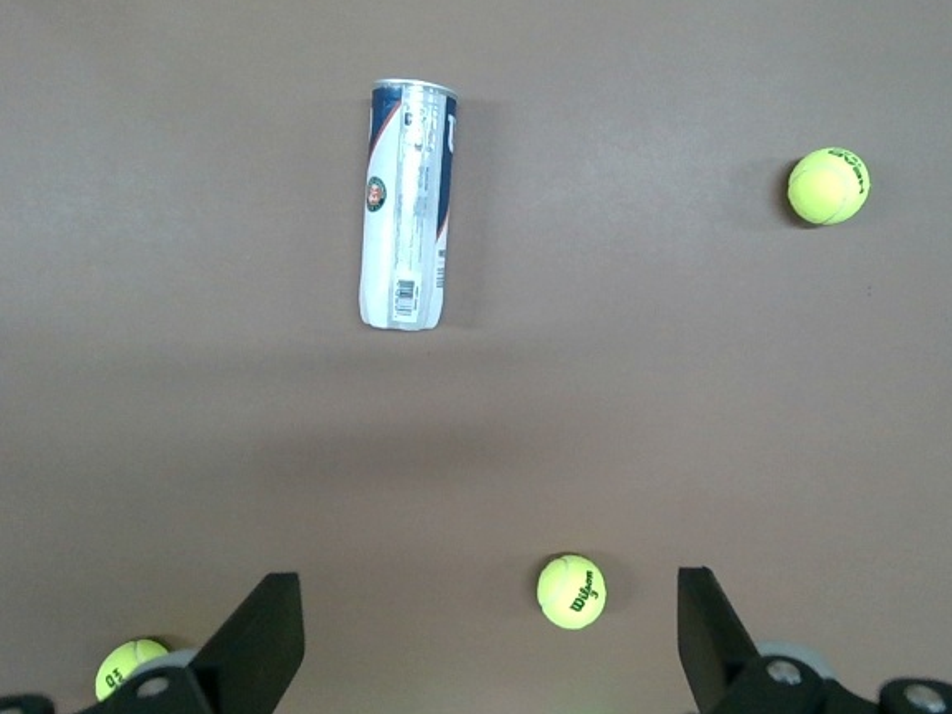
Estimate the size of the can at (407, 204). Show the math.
True size ≈ 21.1 cm
Endpoints: (399, 327), (415, 82)
Apparent size = sqrt((415 - 399)^2 + (327 - 82)^2) = 246 px
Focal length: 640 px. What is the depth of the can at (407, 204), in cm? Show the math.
Distance from the camera = focal length * true size / apparent size = 640 * 21.1 / 246 = 54.9 cm
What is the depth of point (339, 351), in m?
0.63
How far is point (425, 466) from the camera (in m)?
0.65
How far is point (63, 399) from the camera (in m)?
0.65
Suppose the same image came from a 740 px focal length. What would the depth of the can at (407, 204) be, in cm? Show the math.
Distance from the camera = focal length * true size / apparent size = 740 * 21.1 / 246 = 63.5 cm
